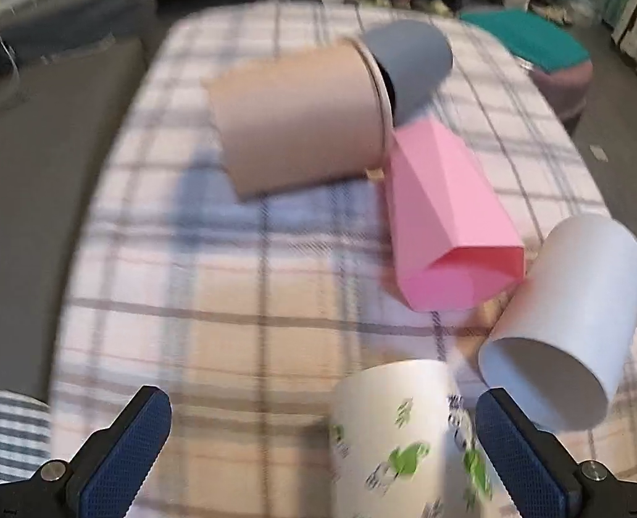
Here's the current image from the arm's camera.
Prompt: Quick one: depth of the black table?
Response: Black table not found.

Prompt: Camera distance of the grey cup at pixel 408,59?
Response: 22.8 cm.

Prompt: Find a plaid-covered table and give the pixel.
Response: 226,306

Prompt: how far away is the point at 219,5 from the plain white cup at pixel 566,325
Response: 181.5 cm.

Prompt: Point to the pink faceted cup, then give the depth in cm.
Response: 442,220, 15.7 cm

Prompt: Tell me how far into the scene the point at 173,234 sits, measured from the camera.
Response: 21.4 cm.

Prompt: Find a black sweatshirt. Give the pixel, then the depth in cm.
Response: Not in this picture.

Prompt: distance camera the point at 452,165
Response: 17.7 cm.

